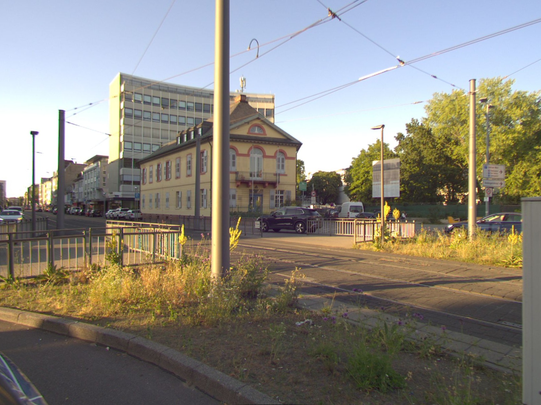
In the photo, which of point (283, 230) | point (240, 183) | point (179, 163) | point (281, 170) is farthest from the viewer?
point (179, 163)

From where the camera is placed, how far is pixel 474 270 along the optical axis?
8320mm

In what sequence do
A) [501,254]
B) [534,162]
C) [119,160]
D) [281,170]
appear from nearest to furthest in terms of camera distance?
[501,254] → [281,170] → [534,162] → [119,160]

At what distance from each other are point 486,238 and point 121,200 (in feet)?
208

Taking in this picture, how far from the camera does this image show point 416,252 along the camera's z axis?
10.9m

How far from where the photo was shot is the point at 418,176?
188 ft

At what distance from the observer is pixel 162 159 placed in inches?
1864

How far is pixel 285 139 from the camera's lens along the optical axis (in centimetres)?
3790

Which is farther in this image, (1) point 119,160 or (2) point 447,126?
(1) point 119,160

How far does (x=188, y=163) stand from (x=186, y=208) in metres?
5.10

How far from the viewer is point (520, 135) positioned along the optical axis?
154ft

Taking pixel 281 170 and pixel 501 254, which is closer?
pixel 501 254

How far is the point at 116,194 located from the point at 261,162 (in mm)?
35373

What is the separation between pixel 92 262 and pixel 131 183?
62.5 m

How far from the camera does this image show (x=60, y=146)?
58.3 feet

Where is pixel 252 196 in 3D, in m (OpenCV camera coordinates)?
(-1.97, -0.58, 36.75)

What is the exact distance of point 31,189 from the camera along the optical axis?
1456 cm

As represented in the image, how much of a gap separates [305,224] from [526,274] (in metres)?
13.5

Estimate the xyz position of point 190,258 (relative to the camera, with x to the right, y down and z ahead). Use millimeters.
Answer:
(-2421, 1639, 10198)

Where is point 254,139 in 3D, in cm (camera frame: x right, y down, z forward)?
(-175, -659, 3636)

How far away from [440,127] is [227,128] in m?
53.5

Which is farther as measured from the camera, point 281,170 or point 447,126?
point 447,126

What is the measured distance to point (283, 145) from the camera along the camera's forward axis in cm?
3766
